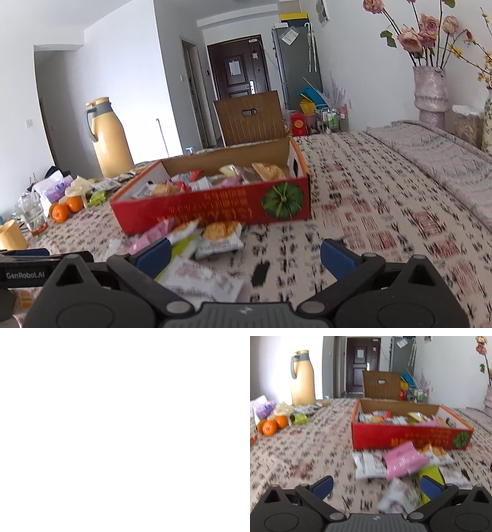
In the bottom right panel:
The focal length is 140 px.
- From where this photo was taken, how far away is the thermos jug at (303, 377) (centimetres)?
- roughly 58.5 centimetres
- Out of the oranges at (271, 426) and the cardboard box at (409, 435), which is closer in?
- the cardboard box
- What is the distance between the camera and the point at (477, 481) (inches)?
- roughly 8.6 inches
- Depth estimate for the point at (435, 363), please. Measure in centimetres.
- roughly 170.3 centimetres
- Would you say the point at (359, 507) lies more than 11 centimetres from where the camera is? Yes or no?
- yes
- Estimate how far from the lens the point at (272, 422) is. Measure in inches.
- roughly 14.4 inches
